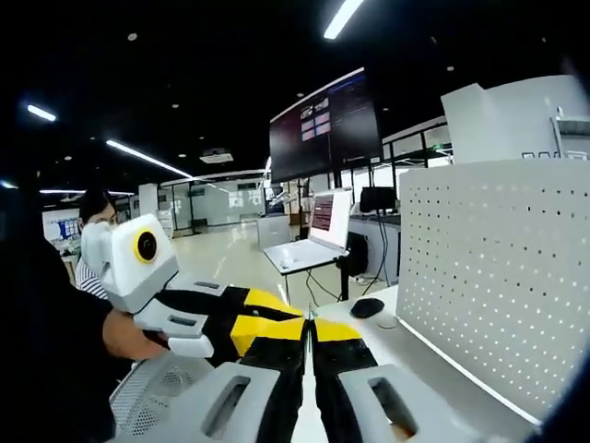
The distance from the camera to the surface at (281, 125) comes out to 86.1 cm.
The range from the camera to the surface at (325, 278) is 269.2 cm.
Taking depth into account, the surface at (350, 347) and the surface at (387, 195) are 304.9 cm apart.
As for the surface at (387, 195) and the surface at (310, 235), the farther away is the surface at (387, 195).
From the camera's viewpoint, the farther of the surface at (296, 262) and the surface at (350, 347) is the surface at (296, 262).
The surface at (187, 188) has a depth from the camera of 515.1 cm.
